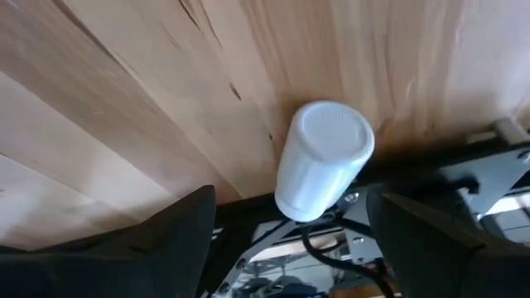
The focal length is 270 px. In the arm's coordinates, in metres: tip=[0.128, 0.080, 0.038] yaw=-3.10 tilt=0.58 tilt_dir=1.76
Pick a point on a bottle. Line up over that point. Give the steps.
Bottle: pixel (322, 161)
Where the gripper would land: (284, 122)
Error right in the image: about 0.015 m
Error up in the image: about -0.005 m
Image right, in the arm's axes = (cos(yaw), sin(yaw)) = (cos(-3.10), sin(-3.10)) = (-0.999, -0.042)
Image up, in the arm's axes = (-sin(yaw), cos(yaw)) = (0.042, -0.999)
Move = error right * image right + error up * image up = 0.015 * (-0.999, -0.042) + (-0.005) * (0.042, -0.999) = (-0.015, 0.004) m
New position = tip + move = (0.128, 0.080) + (-0.015, 0.004) = (0.113, 0.084) m
Length of the move = sqrt((-0.015)^2 + 0.004^2) = 0.016 m
Already lined up (within 0.02 m)? 0.016 < 0.02, so yes
